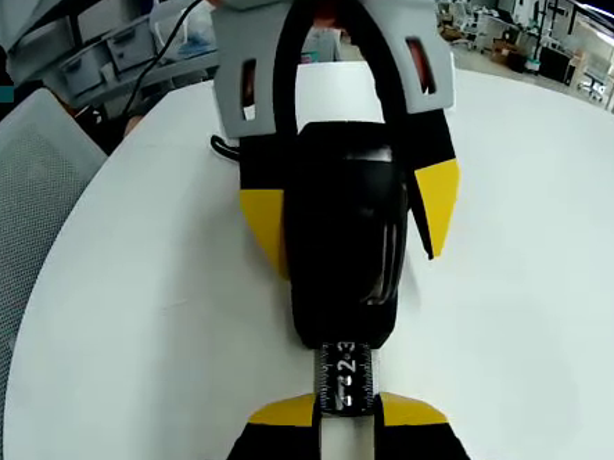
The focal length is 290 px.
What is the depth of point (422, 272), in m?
0.168
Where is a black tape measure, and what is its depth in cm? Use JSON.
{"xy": [347, 362], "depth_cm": 11.7}
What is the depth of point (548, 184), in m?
0.228
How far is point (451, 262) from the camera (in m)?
0.172
